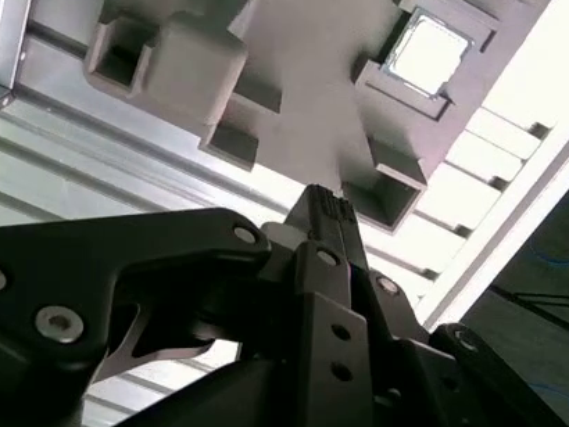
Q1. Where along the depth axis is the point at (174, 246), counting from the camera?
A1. 4.0 inches

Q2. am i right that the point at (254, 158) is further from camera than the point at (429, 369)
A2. yep

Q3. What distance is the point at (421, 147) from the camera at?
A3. 13.5 inches

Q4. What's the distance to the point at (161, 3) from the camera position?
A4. 12.2 inches

